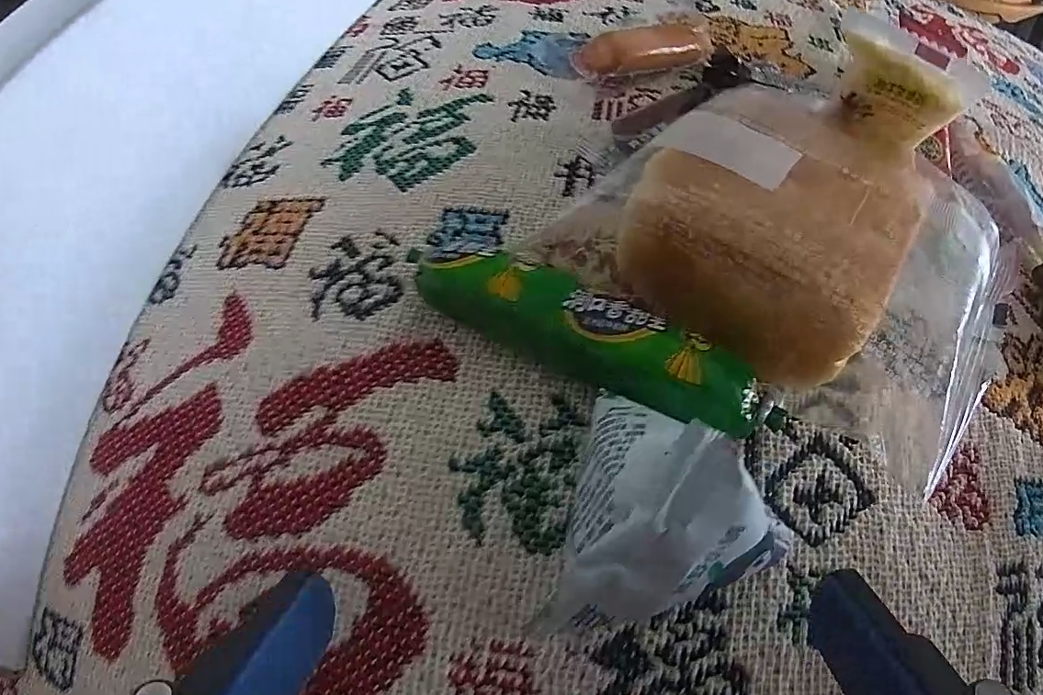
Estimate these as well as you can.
<question>Estimate the green tube pack at (590,330)'s real width, not how big it looks in the image. No need to be exact. Don't use digits.</question>
<answer>two centimetres</answer>
<question>Give an estimate of the overall length of the green tube pack at (590,330). No need to be exact. Don't use digits.</question>
<answer>eleven centimetres</answer>
<question>what is distance between the white-and-blue wrapper at (659,523) and the yellow-capped pouch at (898,96)
No need to be exact. Don't use digits.</question>
<answer>thirteen centimetres</answer>
<question>Give an estimate of the distance between the green tube pack at (590,330) and the sausage-shaped orange pack at (650,48). No need to be exact. Don't use digits.</question>
<answer>seventeen centimetres</answer>
